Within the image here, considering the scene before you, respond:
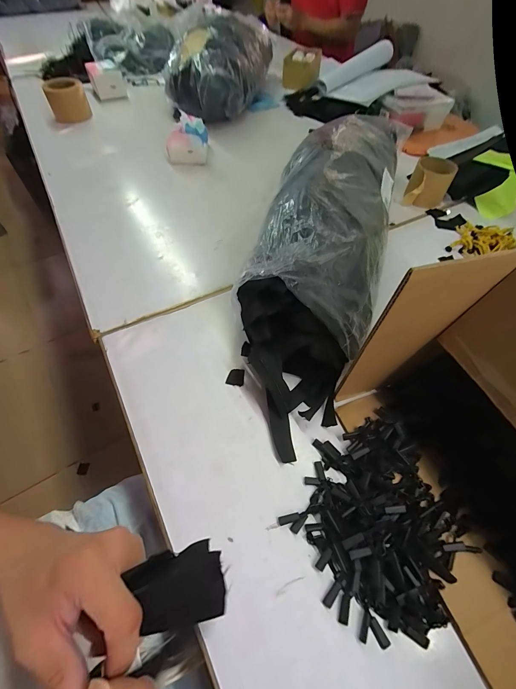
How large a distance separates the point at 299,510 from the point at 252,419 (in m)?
0.123

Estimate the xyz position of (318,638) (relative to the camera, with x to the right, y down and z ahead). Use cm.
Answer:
(5.9, 28.6, 29.9)

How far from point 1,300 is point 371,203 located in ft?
6.300

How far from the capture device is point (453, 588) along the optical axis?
1.041 ft

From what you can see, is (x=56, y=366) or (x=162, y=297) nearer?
(x=162, y=297)

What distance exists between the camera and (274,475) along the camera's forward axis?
0.379 meters

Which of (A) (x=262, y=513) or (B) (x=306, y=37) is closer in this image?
(A) (x=262, y=513)

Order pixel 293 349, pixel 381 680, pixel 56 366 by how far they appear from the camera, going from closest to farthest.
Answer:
pixel 381 680 < pixel 293 349 < pixel 56 366

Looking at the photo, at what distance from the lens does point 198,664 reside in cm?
35.3

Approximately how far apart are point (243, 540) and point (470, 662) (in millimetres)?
239

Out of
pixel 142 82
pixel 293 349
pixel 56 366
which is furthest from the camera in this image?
pixel 56 366

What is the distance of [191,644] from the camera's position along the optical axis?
1.156 feet

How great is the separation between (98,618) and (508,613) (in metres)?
0.388

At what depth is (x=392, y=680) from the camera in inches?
11.10

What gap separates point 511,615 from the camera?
309 millimetres

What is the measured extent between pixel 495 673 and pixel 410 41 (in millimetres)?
2882

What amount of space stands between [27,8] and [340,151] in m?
2.161

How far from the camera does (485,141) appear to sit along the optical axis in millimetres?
863

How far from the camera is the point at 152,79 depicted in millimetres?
1162

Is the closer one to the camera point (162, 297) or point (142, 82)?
point (162, 297)

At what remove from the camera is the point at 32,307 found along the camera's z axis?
1.650 metres

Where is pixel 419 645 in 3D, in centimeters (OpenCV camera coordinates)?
(15.5, 29.1, 29.6)

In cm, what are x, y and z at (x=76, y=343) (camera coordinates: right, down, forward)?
(-82.1, -0.3, 138.9)
